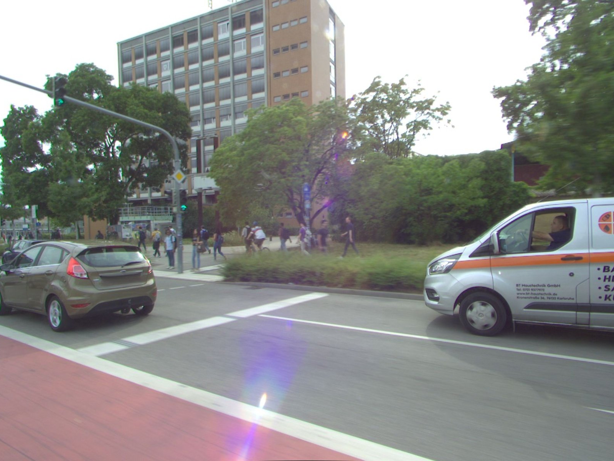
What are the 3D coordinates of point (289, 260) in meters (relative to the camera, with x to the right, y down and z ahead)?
(-0.54, 0.89, 11.66)

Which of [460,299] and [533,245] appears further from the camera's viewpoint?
[460,299]

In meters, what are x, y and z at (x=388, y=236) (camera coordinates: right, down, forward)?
(5.54, 0.37, 25.50)

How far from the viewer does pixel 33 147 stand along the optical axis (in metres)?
40.6

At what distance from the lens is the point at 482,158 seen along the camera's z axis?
83.0 ft

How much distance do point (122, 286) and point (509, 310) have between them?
19.5 ft

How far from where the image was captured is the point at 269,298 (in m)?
9.02

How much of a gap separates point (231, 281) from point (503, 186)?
20.0 m

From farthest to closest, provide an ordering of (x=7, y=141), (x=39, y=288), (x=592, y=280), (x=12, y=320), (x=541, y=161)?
1. (x=7, y=141)
2. (x=541, y=161)
3. (x=12, y=320)
4. (x=39, y=288)
5. (x=592, y=280)

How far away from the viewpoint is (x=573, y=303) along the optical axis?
4.98 m

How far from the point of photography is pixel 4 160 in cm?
4592

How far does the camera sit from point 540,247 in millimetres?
5257

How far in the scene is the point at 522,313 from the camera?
19.1 ft

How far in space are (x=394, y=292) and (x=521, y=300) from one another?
4.11 meters

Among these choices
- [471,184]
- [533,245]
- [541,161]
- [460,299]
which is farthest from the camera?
[471,184]

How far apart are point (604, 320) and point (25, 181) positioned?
50.1 metres

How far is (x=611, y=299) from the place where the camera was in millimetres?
4785

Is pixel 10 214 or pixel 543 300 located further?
pixel 10 214

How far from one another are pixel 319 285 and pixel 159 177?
39435 mm

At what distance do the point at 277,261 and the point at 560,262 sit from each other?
24.6 ft

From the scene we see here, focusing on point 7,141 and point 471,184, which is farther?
point 7,141

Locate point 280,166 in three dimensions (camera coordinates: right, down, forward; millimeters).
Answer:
(-1318, -3043, 18596)

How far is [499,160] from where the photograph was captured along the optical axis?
24824mm
